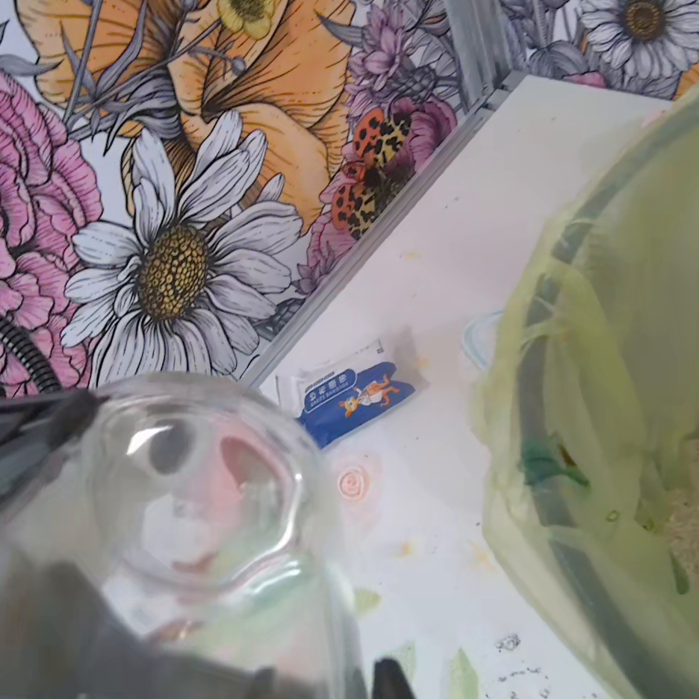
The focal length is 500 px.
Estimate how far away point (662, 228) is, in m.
0.184
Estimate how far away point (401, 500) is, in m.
0.448
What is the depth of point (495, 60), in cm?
60.4
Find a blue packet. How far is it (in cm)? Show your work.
Position in the image: (360, 390)
Opposite edges: (332, 364), (364, 423)
Size in pixels = √((364 − 332)² + (423 − 364)²) = 67 px
Actual size ≈ 6.3 cm
Distance = focal length × actual size ÷ size in pixels = 500 × 6.3 ÷ 67 = 47.0 cm
